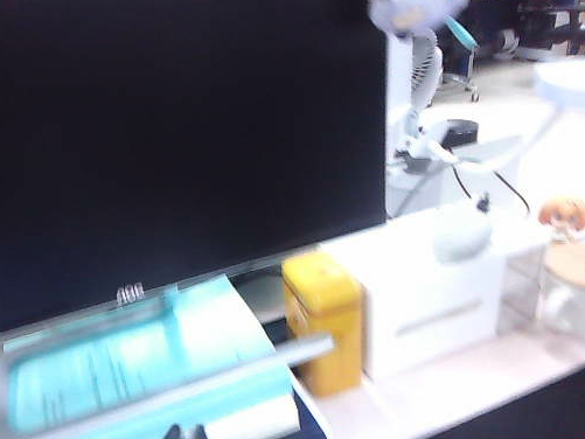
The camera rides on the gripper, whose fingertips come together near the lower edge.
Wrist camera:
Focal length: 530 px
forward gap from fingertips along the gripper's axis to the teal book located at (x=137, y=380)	0.286m
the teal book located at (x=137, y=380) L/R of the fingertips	Left
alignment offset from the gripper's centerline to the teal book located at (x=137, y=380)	Left by 0.089m and down by 0.304m
